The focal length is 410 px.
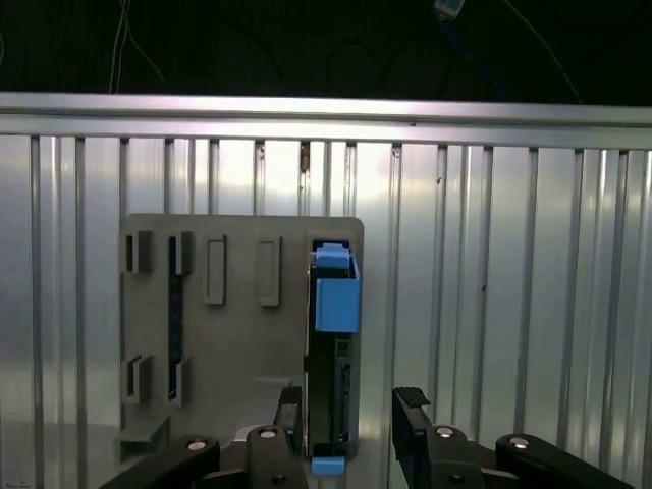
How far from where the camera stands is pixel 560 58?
116.3 centimetres

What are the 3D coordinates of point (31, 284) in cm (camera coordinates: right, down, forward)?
(-26.4, 3.2, 36.2)

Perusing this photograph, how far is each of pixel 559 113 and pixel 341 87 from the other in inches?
36.02

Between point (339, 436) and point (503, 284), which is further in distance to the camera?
point (503, 284)

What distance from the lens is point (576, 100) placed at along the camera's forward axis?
1171 mm

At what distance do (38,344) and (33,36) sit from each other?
4.080 ft

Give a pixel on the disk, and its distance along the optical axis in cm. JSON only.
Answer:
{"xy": [336, 300], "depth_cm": 19.8}

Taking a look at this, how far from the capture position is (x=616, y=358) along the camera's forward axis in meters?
0.361

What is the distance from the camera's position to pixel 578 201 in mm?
356

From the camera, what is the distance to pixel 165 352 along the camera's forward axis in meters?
0.328

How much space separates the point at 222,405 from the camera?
0.358 meters

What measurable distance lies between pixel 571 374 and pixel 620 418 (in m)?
0.062

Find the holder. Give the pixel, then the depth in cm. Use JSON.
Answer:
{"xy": [239, 337], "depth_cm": 35.3}

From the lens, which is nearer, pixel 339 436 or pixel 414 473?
pixel 414 473

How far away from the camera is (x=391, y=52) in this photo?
1.166 meters

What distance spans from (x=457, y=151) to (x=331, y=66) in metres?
0.938

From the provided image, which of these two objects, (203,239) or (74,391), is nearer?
(203,239)

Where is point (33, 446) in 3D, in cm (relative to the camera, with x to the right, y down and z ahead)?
(-26.8, 18.2, 36.8)

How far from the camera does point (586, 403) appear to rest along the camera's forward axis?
1.191 feet
